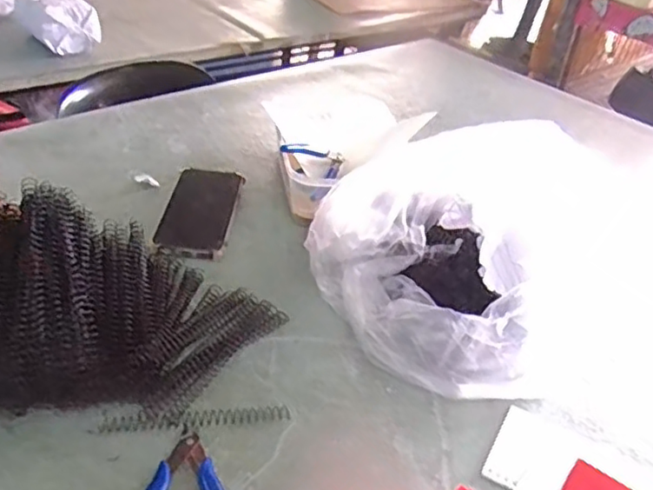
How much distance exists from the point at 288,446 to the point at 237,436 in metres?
0.041

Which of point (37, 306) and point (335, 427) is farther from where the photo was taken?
point (335, 427)

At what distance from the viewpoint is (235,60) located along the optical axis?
176.1cm

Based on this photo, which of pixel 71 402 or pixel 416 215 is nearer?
pixel 71 402

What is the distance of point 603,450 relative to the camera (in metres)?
0.528

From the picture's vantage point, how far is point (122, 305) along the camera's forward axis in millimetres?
528

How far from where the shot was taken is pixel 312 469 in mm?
484

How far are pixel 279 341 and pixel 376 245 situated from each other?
131 mm

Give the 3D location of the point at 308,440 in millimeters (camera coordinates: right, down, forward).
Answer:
(-14, 155, 507)

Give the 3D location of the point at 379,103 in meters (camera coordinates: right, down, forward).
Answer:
(0.087, -0.234, 1.068)

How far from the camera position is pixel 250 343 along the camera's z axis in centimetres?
58.3

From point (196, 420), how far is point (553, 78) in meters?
2.173

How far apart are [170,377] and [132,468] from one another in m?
0.081

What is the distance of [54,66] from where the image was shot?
149.2cm

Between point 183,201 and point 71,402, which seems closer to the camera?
point 71,402

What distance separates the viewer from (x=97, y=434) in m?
0.484

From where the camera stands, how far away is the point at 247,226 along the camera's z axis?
731mm

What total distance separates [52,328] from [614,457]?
0.450 meters

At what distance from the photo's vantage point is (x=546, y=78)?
2385 millimetres

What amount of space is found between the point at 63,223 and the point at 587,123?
3.260 feet

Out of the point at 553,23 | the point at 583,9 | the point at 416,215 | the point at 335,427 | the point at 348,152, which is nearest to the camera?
the point at 335,427

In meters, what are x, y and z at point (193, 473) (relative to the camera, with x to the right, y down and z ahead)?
(-0.097, 0.167, 0.463)

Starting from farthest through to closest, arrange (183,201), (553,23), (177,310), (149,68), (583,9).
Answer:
(553,23), (583,9), (149,68), (183,201), (177,310)
